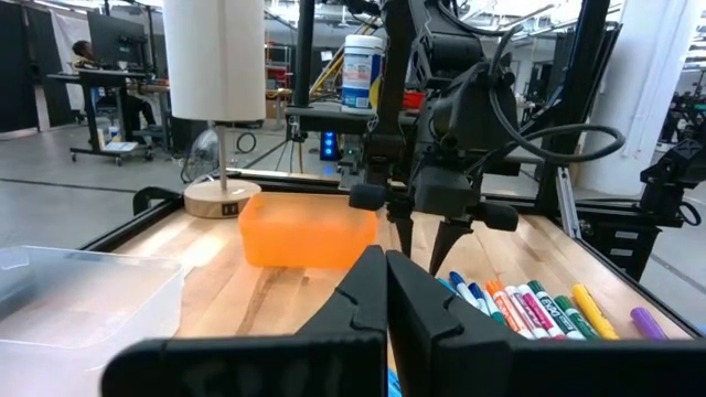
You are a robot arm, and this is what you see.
Approaching the blue marker at (477, 291) to sweep it over to the purple highlighter at (643, 319): come at it from the right or left, in camera terms? left
Suppose someone rolled the purple highlighter at (643, 319) directly at the blue marker at (477, 291). Would it head toward the right or left of the photo? left
